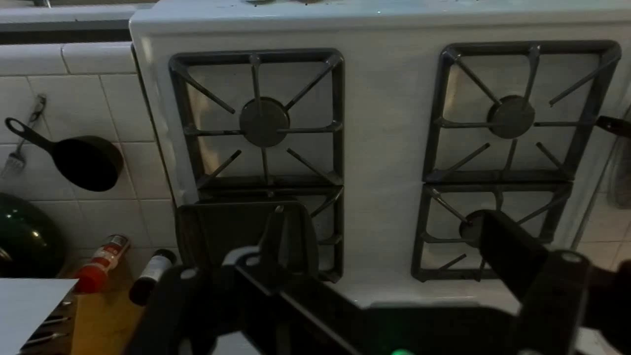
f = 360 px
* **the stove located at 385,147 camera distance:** 62.5cm
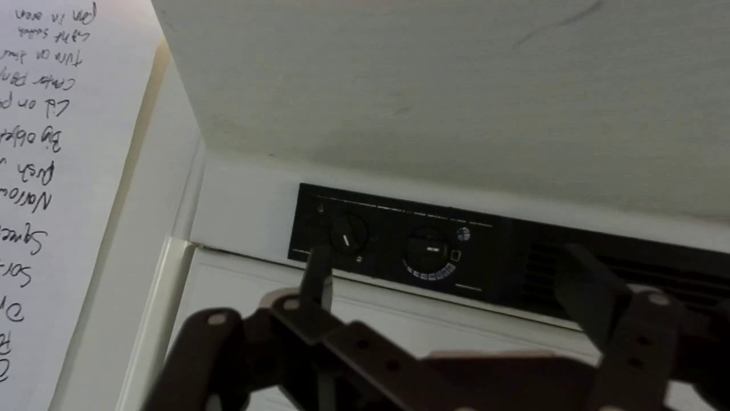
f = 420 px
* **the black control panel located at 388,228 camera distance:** 25.4cm
